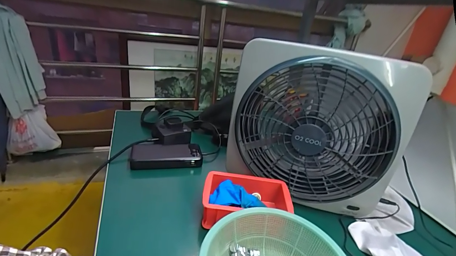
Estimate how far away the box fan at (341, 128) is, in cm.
44.2
